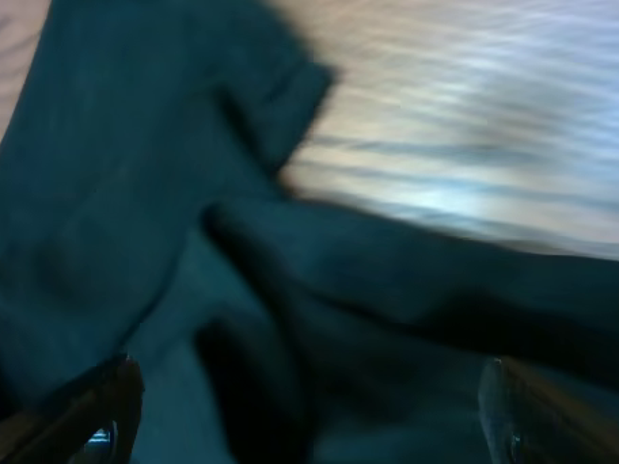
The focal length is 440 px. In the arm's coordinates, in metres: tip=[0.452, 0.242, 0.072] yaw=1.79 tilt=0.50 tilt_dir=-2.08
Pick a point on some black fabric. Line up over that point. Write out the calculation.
Black fabric: pixel (308, 319)
Where the gripper would land: (384, 296)
Gap right in the image ≈ -0.029 m
Gap up in the image ≈ -0.012 m
Image right, in the arm's axes = (cos(yaw), sin(yaw)) = (cos(1.79), sin(1.79)) = (-0.217, 0.976)
Image up, in the arm's axes = (-sin(yaw), cos(yaw)) = (-0.976, -0.217)
Move = gap right * image right + gap up * image up = -0.029 * (-0.217, 0.976) + (-0.012) * (-0.976, -0.217) = (0.018, -0.026) m
New position = tip + move = (0.452, 0.242) + (0.018, -0.026) = (0.470, 0.216) m
Length of the move = sqrt(0.018^2 + (-0.026)^2) = 0.032 m
Lined up before moving (within 0.02 m)? 0.032 >= 0.02, so no
